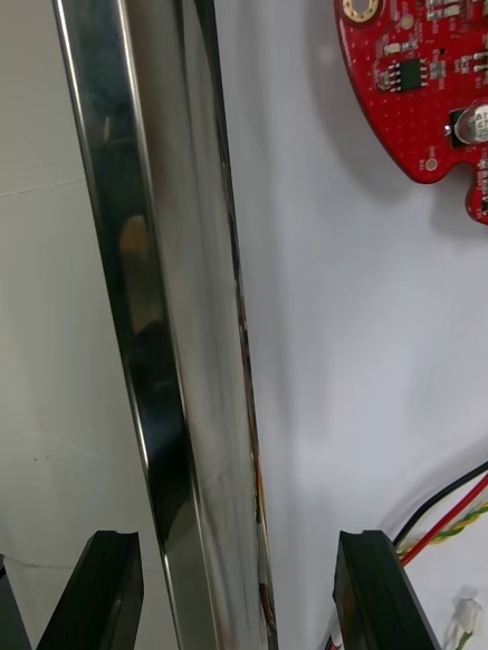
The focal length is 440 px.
> Tell me: the metal tray at [149, 254] or the pale tabletop at [36, 310], which is nearer the camera?
metal tray
> distance camera the point at [188, 439]
Answer in centimeters. Leave out the unit.
9.3
> Determine whether the point at [237, 290] is positioned at a distance of less than 6.3 cm from the camera. Answer yes or no.
No.
> Distance of the pale tabletop at [36, 310] relative to the metal tray at [149, 254] in centimeters? Leave out the unit.
5.7
> Is the point at [385, 531] set back farther from the camera than the point at [293, 68]? Answer yes or no.
Yes.
